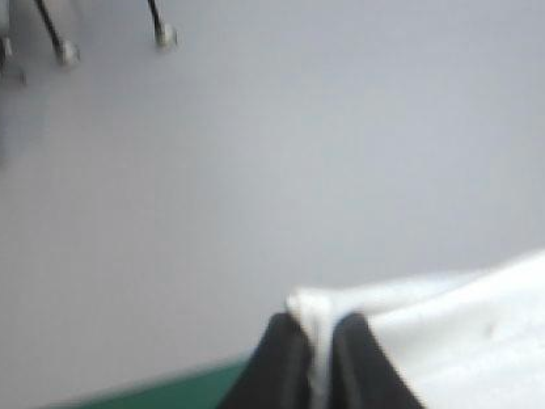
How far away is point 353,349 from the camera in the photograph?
0.10 meters

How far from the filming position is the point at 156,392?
19.05 inches

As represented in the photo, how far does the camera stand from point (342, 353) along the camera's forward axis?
9.9 cm

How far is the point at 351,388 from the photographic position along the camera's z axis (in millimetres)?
89

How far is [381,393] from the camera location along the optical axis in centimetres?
8.7
